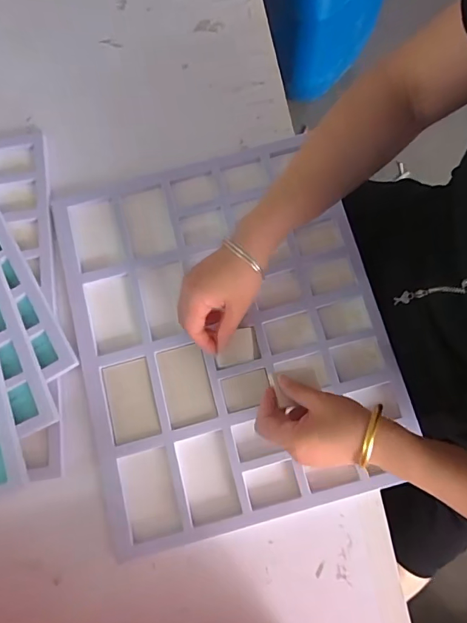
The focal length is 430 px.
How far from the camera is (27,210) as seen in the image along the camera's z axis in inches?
21.85

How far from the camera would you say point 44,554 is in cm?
47.4

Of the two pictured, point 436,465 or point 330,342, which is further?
point 330,342

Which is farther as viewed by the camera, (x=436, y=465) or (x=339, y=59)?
(x=339, y=59)

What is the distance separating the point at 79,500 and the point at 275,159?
45.9cm

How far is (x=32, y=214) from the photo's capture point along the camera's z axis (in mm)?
553

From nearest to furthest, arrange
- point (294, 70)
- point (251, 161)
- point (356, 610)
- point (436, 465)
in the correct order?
1. point (436, 465)
2. point (356, 610)
3. point (251, 161)
4. point (294, 70)

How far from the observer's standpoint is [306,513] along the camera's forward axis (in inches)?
18.15

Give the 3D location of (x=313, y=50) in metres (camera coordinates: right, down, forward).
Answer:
(0.210, -0.685, 1.122)

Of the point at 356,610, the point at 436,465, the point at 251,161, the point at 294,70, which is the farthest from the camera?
the point at 294,70

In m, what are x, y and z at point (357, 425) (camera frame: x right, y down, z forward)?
(0.112, 0.103, 0.384)

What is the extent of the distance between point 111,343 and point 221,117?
325 mm

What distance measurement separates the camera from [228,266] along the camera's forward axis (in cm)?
42.4

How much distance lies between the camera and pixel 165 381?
502 mm

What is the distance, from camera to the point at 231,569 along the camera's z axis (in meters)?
0.456

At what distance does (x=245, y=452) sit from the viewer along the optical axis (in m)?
0.481

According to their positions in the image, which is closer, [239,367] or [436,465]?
[436,465]

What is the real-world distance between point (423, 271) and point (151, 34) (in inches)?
19.37

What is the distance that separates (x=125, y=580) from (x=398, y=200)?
56.3 centimetres

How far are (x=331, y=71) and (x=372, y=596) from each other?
1.230 m

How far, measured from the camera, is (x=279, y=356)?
0.497 meters

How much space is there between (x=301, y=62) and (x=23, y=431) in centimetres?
111.5

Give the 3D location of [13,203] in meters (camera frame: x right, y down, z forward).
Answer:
(-0.279, -0.137, 0.560)
